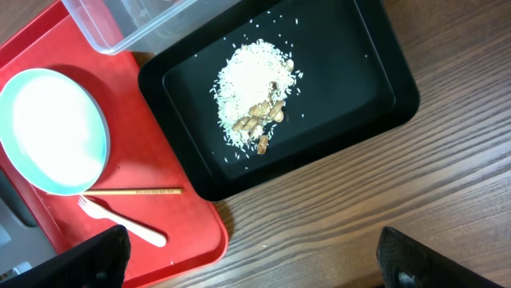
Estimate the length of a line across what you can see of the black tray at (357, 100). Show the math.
Real size ~ 26.9 cm
Opposite edges: (162, 129), (392, 32)
Size in pixels = sqrt((392 - 162)**2 + (129 - 32)**2) = 250 px
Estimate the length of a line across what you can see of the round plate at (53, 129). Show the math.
Real size ~ 18.3 cm
Opposite edges: (54, 71), (54, 194)
Size in pixels = 194 - 71 = 123 px
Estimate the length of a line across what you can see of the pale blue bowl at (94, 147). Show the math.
Real size ~ 18.3 cm
Opposite edges: (55, 71), (55, 194)
Size in pixels = 194 - 71 = 123 px
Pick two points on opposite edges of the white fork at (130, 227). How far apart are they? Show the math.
Real size ~ 15.8 cm
Opposite edges: (78, 202), (165, 244)
Size in pixels = sqrt((165 - 78)**2 + (244 - 202)**2) = 97 px
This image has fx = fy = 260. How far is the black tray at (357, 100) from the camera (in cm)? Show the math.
Distance = focal length * real size / size in pixels = 260 * 26.9 / 250 = 28.0 cm
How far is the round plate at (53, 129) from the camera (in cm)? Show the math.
Distance = focal length * real size / size in pixels = 260 * 18.3 / 123 = 38.7 cm
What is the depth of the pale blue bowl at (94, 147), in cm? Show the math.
Distance = focal length * real size / size in pixels = 260 * 18.3 / 123 = 38.7 cm
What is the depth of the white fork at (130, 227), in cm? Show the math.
Distance = focal length * real size / size in pixels = 260 * 15.8 / 97 = 42.4 cm
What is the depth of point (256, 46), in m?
0.304
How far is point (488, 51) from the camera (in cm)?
26.5
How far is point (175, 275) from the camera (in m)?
0.388
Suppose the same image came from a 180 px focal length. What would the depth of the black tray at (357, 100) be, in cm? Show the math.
Distance = focal length * real size / size in pixels = 180 * 26.9 / 250 = 19.4 cm
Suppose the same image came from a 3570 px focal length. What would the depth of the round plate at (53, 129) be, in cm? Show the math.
Distance = focal length * real size / size in pixels = 3570 * 18.3 / 123 = 531.1 cm
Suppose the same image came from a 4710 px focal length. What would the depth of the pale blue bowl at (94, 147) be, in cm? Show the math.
Distance = focal length * real size / size in pixels = 4710 * 18.3 / 123 = 700.8 cm
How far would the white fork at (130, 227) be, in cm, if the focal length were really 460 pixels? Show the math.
Distance = focal length * real size / size in pixels = 460 * 15.8 / 97 = 74.9 cm
